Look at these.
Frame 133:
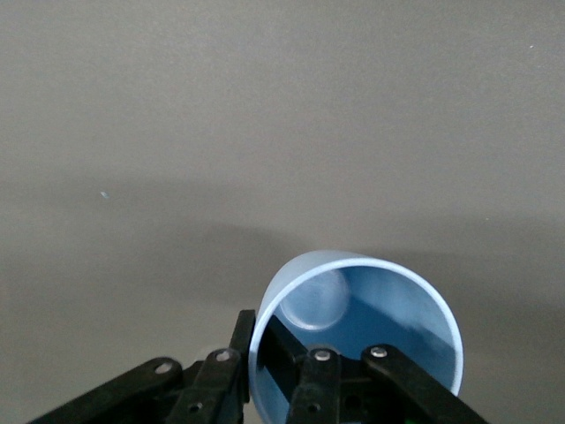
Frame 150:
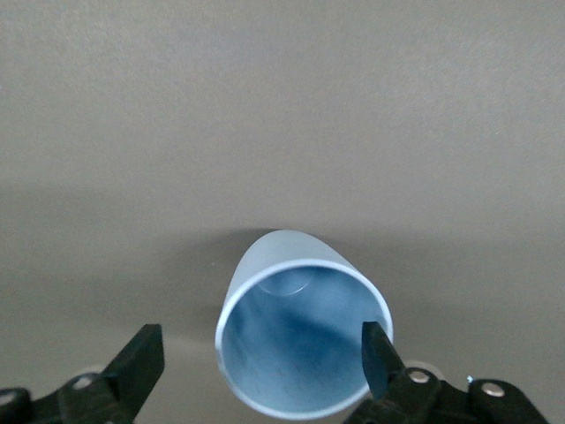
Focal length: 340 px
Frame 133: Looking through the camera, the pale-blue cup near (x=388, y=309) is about 0.183 metres away.
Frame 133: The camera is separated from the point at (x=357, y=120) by 0.263 metres.
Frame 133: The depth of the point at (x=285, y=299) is 0.231 metres.
